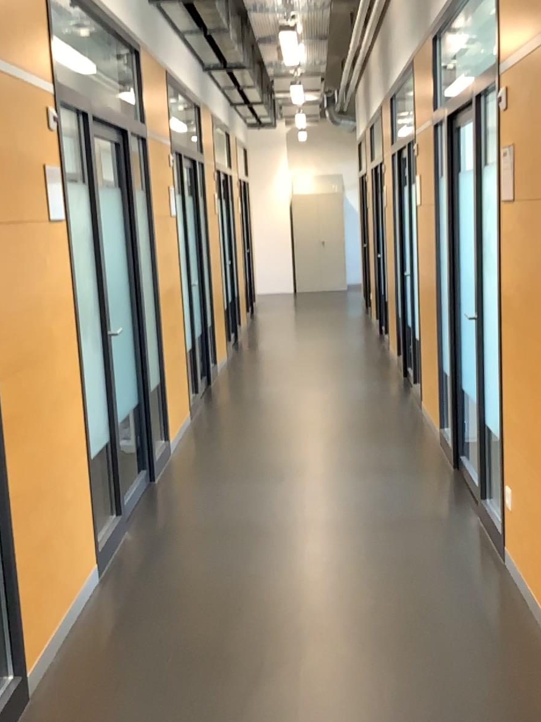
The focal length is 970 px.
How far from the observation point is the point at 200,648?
11.7 ft

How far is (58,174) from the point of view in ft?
12.9

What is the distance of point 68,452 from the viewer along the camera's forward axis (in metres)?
3.91

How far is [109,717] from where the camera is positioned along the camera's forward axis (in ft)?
10.3

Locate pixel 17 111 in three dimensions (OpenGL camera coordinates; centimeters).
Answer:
(-86, 85, -337)

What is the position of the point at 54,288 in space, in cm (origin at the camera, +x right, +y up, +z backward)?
(-83, 28, -381)

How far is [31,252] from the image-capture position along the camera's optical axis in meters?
3.51

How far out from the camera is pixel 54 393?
3.77m

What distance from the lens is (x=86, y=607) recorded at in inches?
158

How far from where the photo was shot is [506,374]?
11.8ft

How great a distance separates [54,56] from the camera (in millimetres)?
3992

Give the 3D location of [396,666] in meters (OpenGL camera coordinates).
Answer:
(0.43, -1.06, -3.34)
